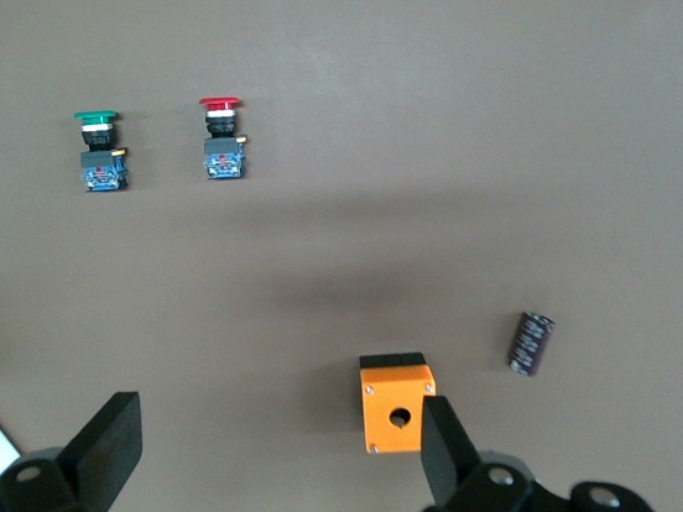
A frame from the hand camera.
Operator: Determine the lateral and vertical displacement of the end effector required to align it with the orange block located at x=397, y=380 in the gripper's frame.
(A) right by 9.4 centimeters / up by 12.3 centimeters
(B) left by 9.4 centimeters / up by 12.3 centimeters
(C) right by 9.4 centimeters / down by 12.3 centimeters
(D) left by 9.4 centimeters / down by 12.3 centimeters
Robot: C
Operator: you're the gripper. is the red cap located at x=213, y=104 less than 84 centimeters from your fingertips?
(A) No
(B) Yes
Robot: B
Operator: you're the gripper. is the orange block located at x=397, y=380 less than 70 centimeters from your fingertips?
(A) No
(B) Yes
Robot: B
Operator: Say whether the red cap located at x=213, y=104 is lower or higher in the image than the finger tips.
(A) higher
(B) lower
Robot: A
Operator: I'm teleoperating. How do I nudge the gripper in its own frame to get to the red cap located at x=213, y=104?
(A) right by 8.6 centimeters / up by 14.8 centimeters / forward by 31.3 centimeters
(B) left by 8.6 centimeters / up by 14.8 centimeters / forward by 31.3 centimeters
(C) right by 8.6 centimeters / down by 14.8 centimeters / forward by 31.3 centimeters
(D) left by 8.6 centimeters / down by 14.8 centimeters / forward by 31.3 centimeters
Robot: B
